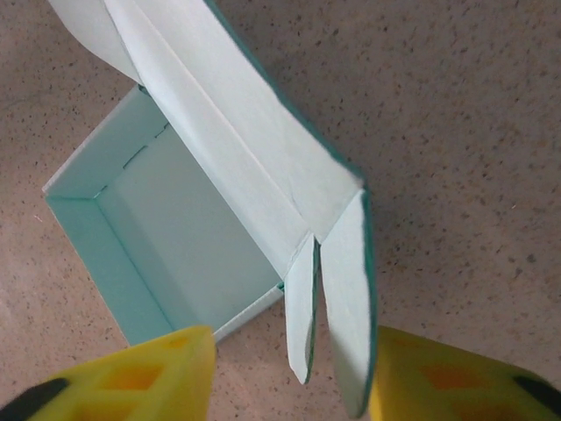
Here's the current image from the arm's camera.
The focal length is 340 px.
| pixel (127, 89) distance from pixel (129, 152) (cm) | 5 |
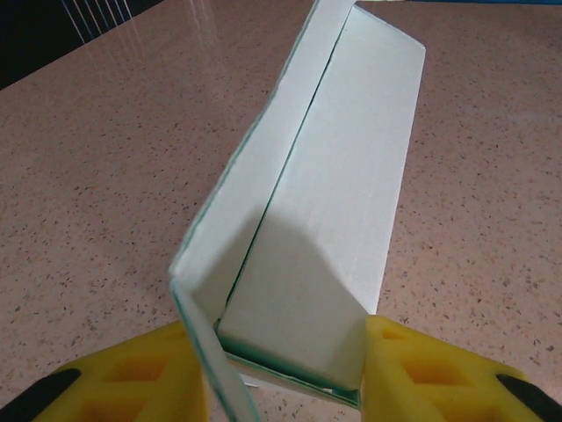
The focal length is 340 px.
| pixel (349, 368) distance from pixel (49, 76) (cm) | 54 |
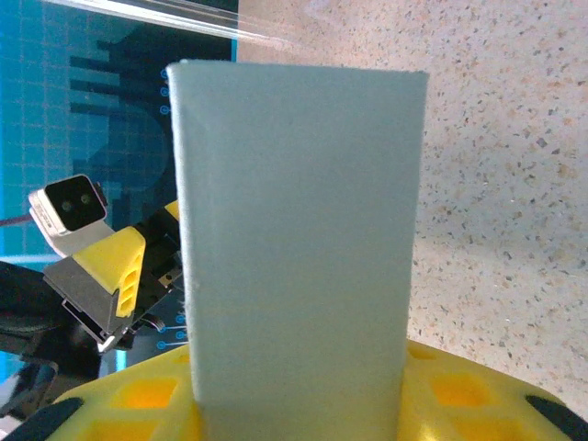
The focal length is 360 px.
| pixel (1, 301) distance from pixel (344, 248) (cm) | 34 |
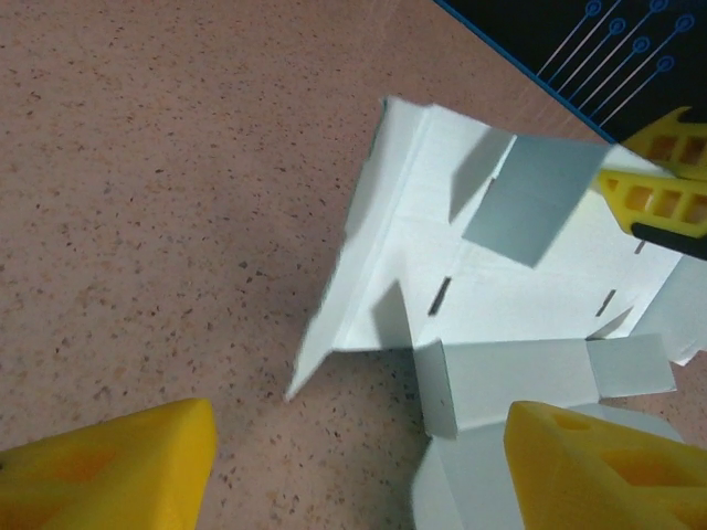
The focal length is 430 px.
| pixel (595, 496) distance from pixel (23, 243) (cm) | 21 |
